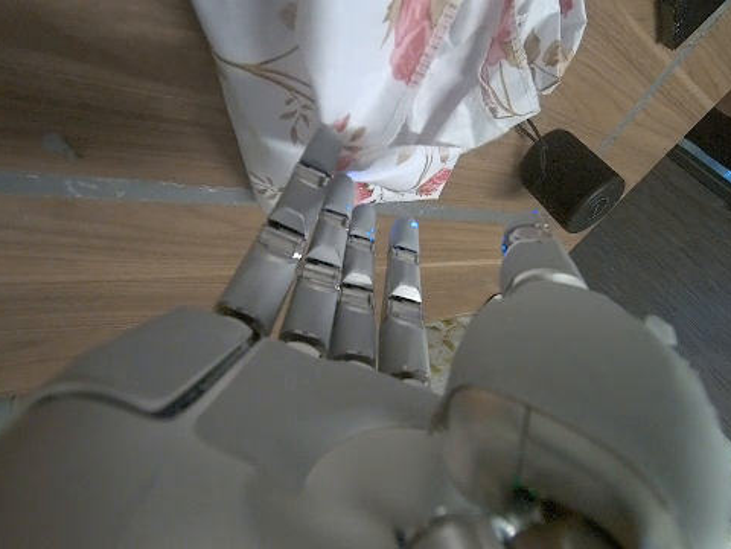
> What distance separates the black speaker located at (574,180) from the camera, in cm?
39.5 cm.
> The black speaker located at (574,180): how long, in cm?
12.0 cm.
